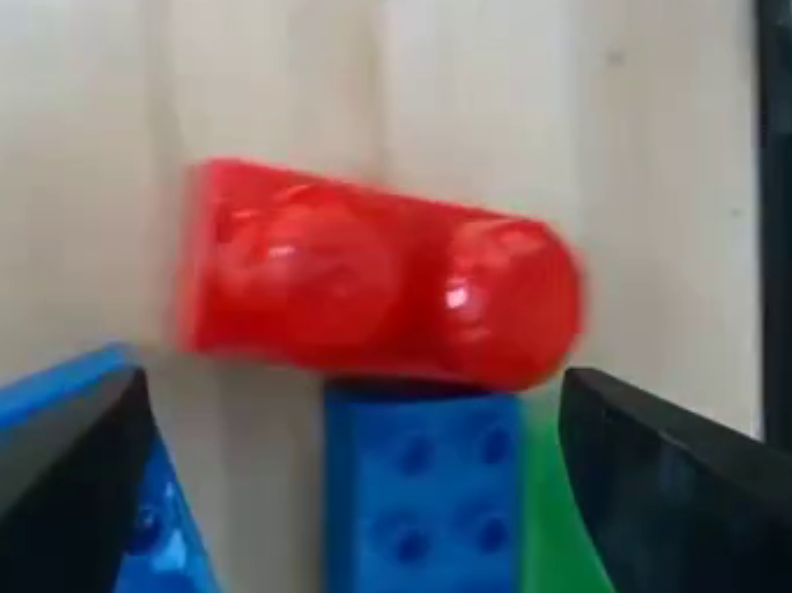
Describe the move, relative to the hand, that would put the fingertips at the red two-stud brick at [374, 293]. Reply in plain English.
Should be 0.2 centimeters to the right, 1.5 centimeters up and 0.8 centimeters forward.
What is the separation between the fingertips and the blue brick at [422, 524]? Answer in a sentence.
The fingertips are 3.0 centimeters from the blue brick at [422, 524].
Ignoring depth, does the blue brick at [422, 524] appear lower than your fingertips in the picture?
Yes.
